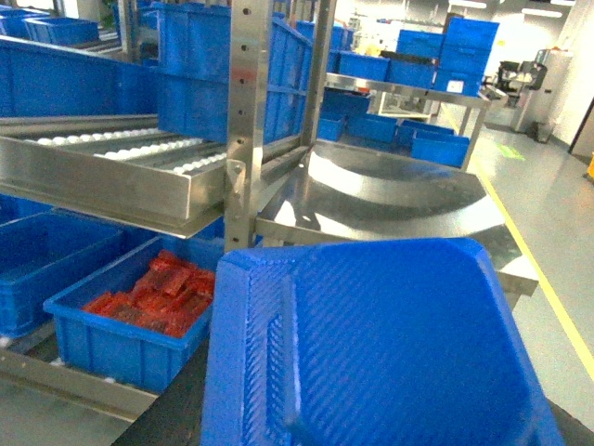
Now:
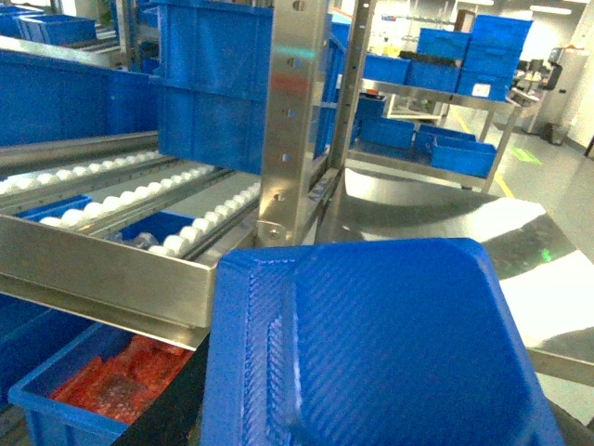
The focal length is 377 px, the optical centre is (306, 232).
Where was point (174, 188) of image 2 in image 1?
[169, 150]
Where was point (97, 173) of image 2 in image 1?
[110, 139]
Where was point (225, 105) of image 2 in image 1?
[210, 89]
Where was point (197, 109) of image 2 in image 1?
[188, 92]
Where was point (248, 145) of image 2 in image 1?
hidden
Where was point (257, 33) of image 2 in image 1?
hidden
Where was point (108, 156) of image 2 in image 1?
[118, 130]
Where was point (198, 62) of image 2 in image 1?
[189, 55]
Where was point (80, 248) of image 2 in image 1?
[106, 169]
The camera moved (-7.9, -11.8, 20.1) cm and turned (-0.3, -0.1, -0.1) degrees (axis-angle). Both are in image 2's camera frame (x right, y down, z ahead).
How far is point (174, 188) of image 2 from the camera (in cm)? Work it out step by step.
Same point in image 1: (169, 150)
Lens distortion: small
With the camera's turn undone = (169, 150) rotated by (0.3, 0.1, 0.1) degrees = (170, 148)
Shift in y = 148 - 188 = -40 px
Pixels from centre = 148 - 232 = -84 px
Depth = (focal length * move down - pixels from centre * move ahead) / shift = (377 * (-11.8) - (-84) * 20.1) / (-40) = (-4448.6 - (-1688.4)) / (-40) = -2760.2 / (-40) = 69.0 cm
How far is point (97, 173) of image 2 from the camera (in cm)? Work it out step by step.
Same point in image 1: (110, 139)
Lens distortion: small
With the camera's turn undone = (110, 139) rotated by (0.3, 0.1, 0.1) degrees = (111, 137)
Shift in y = 137 - 173 = -36 px
Pixels from centre = 137 - 232 = -95 px
Depth = (focal length * move down - pixels from centre * move ahead) / shift = (377 * (-11.8) - (-95) * 20.1) / (-36) = (-4448.6 - (-1909.5)) / (-36) = -2539.1 / (-36) = 70.5 cm
